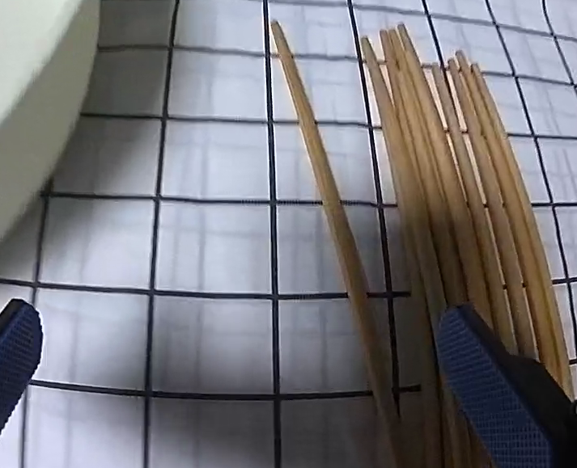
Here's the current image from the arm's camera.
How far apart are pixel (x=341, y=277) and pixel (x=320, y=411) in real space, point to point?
5.3 cm
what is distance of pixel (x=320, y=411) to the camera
17.7 cm
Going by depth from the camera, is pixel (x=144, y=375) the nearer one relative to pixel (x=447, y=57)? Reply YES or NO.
YES
